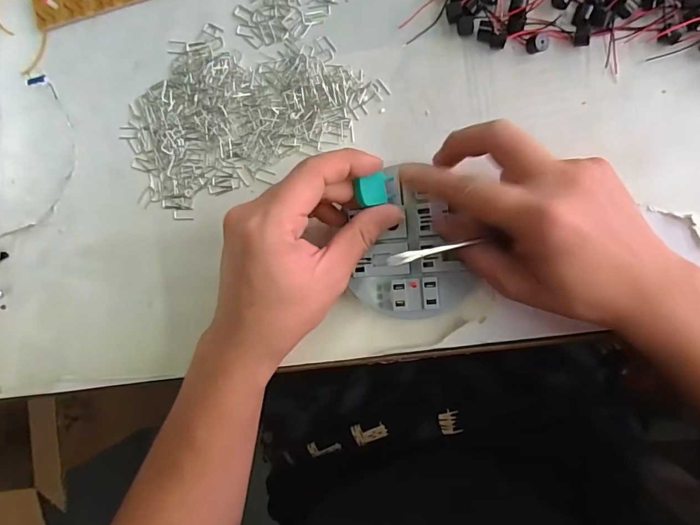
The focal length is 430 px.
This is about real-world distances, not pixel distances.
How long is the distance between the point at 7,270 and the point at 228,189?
182 mm

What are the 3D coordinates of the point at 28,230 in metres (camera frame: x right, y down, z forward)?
(-0.247, -0.025, 0.342)

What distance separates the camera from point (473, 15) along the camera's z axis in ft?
0.95

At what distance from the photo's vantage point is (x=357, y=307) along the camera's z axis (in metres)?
0.30

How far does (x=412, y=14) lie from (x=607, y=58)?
13.5 cm

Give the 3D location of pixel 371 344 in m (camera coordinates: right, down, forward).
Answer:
(0.015, 0.057, 0.306)

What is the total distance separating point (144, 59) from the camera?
0.33 meters

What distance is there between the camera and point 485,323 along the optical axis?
0.29 meters

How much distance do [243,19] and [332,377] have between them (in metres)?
0.32

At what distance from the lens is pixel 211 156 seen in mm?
325

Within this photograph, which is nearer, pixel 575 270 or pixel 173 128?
pixel 575 270

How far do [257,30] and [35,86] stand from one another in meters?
0.18

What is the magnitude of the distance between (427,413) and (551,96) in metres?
0.28

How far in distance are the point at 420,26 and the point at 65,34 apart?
0.27 metres

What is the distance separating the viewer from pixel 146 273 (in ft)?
1.09

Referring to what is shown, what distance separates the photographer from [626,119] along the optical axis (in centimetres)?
28.2

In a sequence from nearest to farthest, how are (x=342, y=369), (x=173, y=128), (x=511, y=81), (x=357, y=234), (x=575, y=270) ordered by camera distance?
(x=575, y=270) → (x=357, y=234) → (x=511, y=81) → (x=173, y=128) → (x=342, y=369)

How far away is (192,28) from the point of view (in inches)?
12.96

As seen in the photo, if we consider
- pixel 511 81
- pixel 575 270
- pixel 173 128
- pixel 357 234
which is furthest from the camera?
pixel 173 128

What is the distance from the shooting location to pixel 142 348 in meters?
0.33

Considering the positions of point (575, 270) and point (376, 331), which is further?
point (376, 331)

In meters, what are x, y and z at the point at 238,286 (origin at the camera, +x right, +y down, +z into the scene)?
(-0.061, 0.013, 0.244)

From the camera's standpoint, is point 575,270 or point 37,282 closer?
point 575,270
